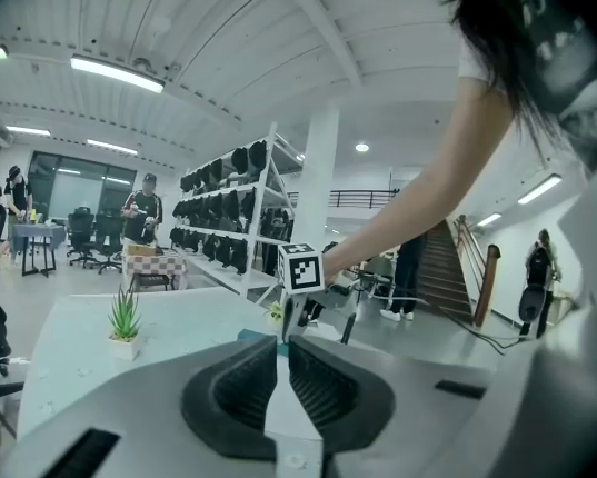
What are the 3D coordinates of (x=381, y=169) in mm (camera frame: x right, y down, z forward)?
(3684, -3057, 6862)

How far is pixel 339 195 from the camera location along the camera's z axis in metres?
7.29

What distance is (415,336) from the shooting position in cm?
154.1

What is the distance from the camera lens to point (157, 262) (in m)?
1.40

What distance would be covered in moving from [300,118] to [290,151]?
1.14 m

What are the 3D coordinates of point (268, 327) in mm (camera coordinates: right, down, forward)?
(-84, 259, 446)

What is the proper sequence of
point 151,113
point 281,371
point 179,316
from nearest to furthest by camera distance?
1. point 281,371
2. point 179,316
3. point 151,113

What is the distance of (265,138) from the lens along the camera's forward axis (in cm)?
131.6

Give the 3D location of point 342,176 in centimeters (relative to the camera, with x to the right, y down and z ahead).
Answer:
(201.1, -281.1, 728.7)

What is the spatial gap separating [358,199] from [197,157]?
617.1 centimetres

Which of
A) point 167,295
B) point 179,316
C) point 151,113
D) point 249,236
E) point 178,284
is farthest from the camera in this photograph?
point 151,113

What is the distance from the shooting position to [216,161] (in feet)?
5.31

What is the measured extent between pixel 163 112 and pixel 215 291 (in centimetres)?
340.5

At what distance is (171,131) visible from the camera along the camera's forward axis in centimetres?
256.0

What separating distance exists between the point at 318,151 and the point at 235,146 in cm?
240.2

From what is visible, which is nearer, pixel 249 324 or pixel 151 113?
pixel 249 324

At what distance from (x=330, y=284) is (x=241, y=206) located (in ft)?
3.64

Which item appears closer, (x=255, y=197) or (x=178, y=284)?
(x=255, y=197)

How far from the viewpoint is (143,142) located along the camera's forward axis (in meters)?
2.69

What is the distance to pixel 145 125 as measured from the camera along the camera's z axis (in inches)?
85.89

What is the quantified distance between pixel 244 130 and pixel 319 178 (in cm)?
199.6

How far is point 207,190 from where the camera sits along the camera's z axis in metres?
2.14
